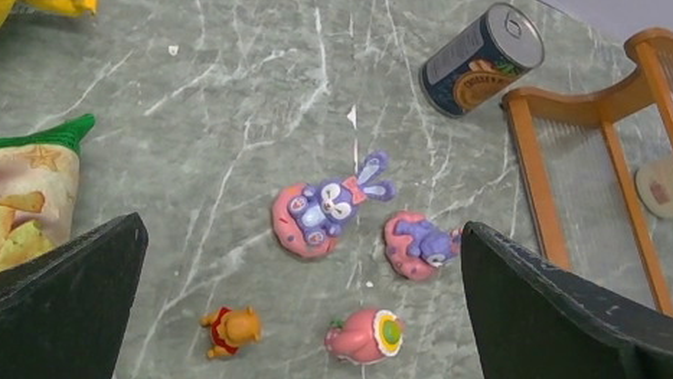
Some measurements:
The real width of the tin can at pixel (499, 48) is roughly 69 millimetres.
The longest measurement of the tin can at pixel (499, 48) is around 123 millimetres.
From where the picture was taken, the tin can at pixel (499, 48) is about 521 millimetres away.
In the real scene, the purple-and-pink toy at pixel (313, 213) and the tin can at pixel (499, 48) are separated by 238 millimetres, point to point.
